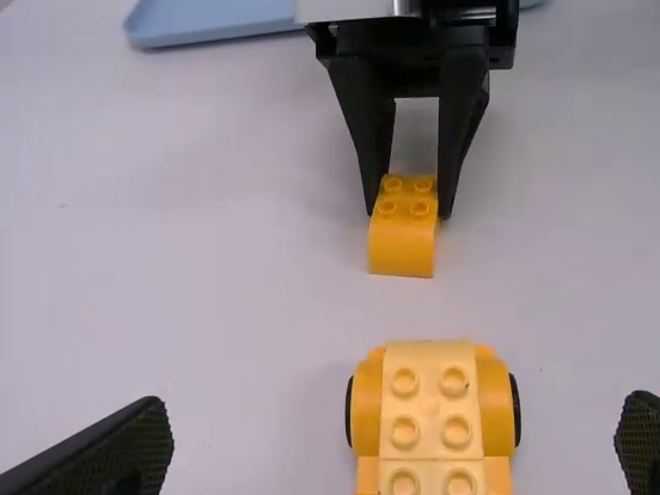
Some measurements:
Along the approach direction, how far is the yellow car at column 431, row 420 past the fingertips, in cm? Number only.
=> 3.7
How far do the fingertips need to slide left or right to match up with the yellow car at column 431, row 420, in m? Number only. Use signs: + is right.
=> 0.011
